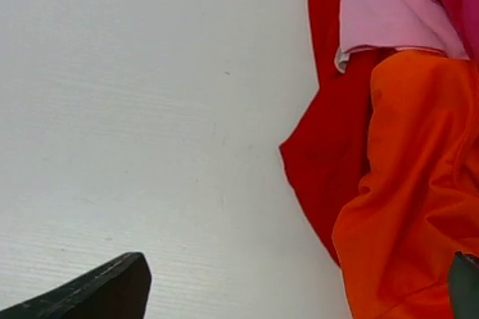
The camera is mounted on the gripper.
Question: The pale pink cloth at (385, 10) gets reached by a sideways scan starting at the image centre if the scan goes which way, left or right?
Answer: right

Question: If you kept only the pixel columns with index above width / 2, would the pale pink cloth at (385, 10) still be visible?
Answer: yes

